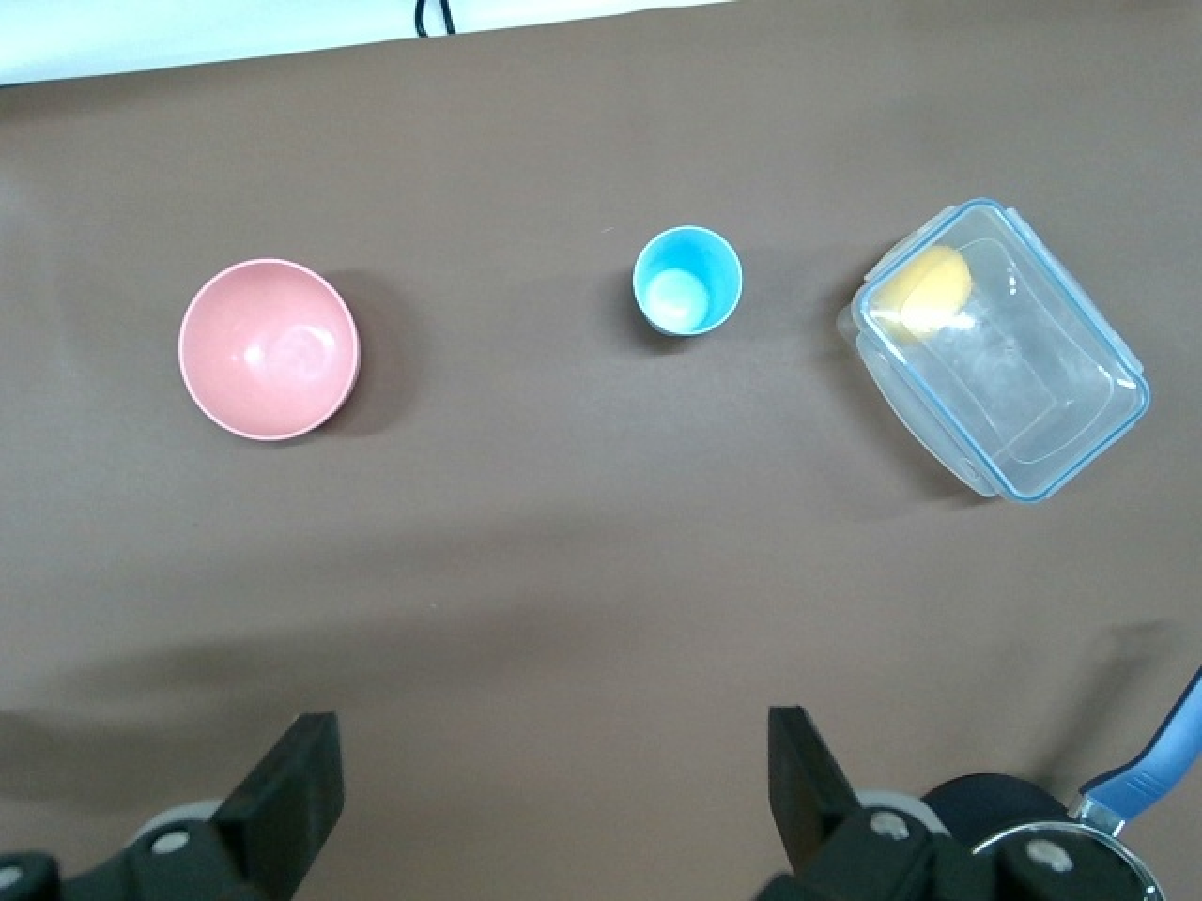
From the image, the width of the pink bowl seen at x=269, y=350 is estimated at 0.132 m.
